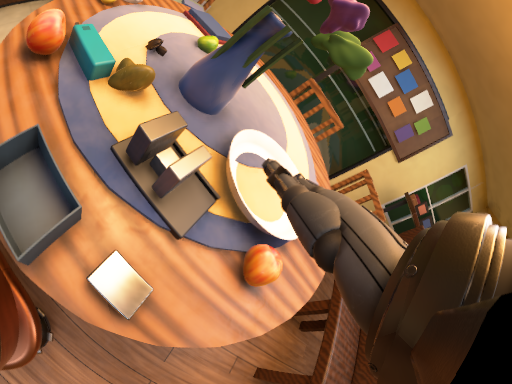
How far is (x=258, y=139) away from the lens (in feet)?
1.735

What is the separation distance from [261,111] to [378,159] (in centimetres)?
258.8

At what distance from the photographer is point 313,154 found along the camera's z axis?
0.952 m

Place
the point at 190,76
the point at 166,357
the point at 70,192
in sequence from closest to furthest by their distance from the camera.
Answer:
the point at 70,192 < the point at 190,76 < the point at 166,357

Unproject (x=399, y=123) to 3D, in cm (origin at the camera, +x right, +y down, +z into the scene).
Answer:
(192.1, -91.7, 220.6)

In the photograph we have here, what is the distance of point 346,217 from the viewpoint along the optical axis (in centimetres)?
7.9

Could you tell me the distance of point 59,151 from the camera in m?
0.196

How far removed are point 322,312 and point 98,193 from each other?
1.443 meters

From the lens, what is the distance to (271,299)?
1.285 feet

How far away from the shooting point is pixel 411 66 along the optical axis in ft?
5.750

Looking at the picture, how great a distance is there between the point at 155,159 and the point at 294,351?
175.8 centimetres

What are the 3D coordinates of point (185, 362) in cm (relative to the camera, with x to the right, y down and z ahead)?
(-36.2, 87.5, 76.6)

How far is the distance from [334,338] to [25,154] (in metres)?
1.378

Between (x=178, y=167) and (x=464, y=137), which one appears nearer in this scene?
(x=178, y=167)

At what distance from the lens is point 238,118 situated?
54.5 cm

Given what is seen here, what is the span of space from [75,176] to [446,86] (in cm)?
339.2

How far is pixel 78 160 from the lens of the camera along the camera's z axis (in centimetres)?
21.8

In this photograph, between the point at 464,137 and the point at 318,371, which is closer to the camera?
the point at 318,371

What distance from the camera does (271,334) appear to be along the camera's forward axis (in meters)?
1.246

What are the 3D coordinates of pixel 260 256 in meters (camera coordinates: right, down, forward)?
(0.008, 0.109, 0.338)

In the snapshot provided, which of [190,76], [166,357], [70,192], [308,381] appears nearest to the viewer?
[70,192]

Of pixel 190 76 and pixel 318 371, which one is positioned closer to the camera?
pixel 190 76

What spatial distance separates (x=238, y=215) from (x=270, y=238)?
0.101 m
